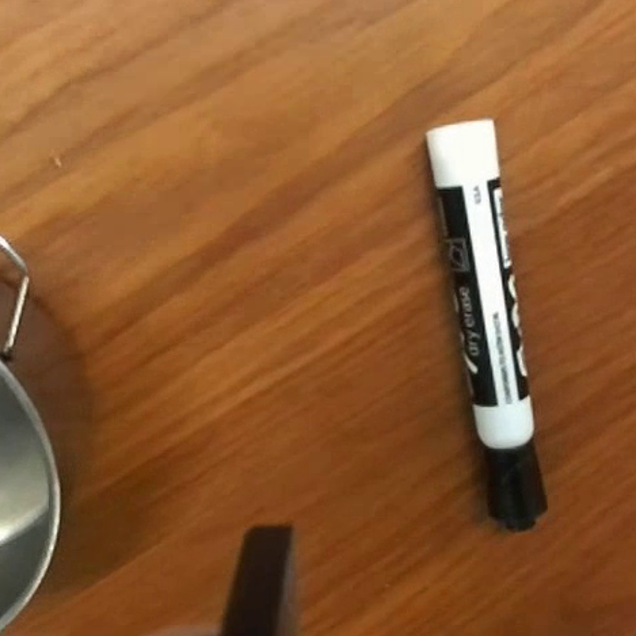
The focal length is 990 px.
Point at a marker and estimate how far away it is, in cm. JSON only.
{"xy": [459, 144], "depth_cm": 27.5}
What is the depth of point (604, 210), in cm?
29.6
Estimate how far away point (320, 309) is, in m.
0.30
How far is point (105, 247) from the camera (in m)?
0.28
